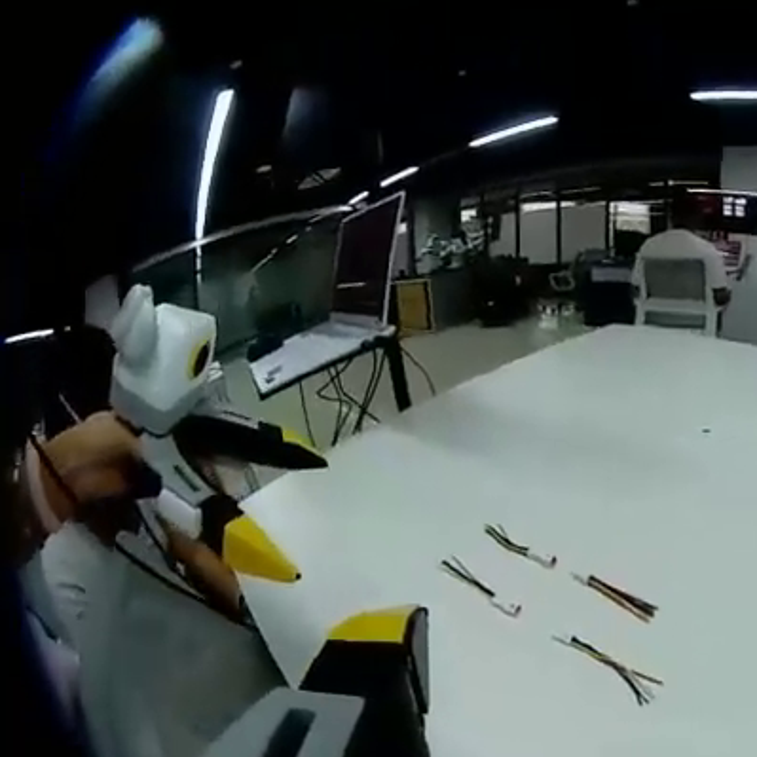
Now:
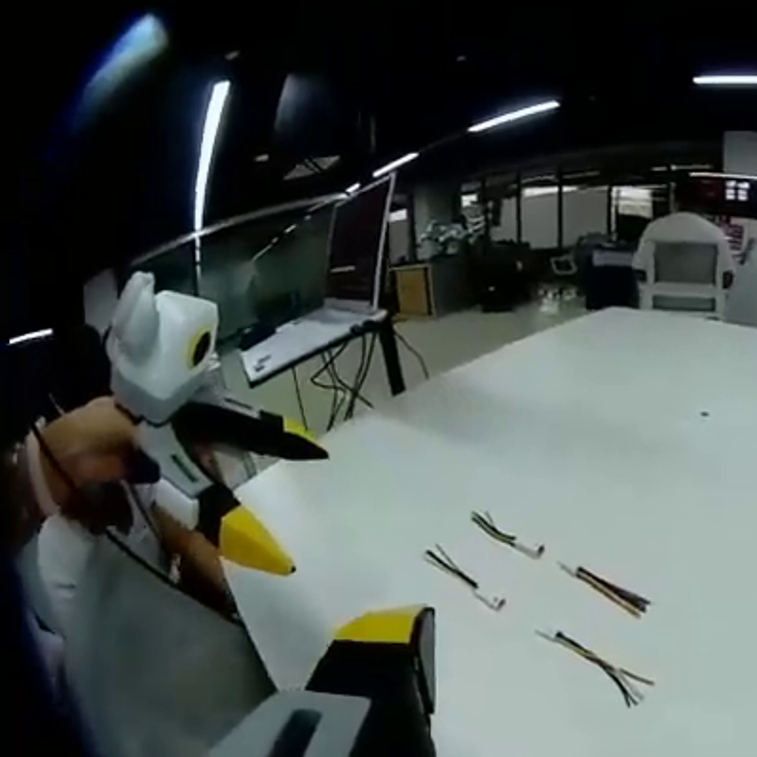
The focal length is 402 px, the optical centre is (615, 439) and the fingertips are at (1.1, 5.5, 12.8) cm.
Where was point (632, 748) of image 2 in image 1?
[639, 749]
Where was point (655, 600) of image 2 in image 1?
[661, 606]
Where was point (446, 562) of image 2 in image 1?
[462, 572]
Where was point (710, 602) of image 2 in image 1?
[714, 607]
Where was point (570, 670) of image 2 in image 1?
[583, 673]
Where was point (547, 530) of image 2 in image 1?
[558, 541]
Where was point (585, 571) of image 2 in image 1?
[596, 579]
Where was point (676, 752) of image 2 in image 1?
[685, 748]
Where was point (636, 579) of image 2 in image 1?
[643, 586]
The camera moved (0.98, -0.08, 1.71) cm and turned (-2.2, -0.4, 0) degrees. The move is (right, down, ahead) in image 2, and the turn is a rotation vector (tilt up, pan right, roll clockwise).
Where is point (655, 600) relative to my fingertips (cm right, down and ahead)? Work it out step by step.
Same point in image 1: (661, 606)
Lens distortion: too large to triangulate
Depth: about 29.7 cm
Right of the camera: about 3.1 cm
Down from the camera: about 12.7 cm
From the fingertips = (right, down, depth) - fingertips = (3.1, 12.7, 29.7) - (1.1, 5.5, 12.8) = (2.0, 7.2, 16.9) cm
Between the fingers? no
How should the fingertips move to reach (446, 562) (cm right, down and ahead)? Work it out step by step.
Same point in image 1: (462, 572)
Lens distortion: too large to triangulate
Depth: about 32.5 cm
Right of the camera: about -15.1 cm
Down from the camera: about 11.0 cm
From the fingertips = (right, down, depth) - fingertips = (-15.1, 11.0, 32.5) - (1.1, 5.5, 12.8) = (-16.2, 5.5, 19.7) cm
Between the fingers? no
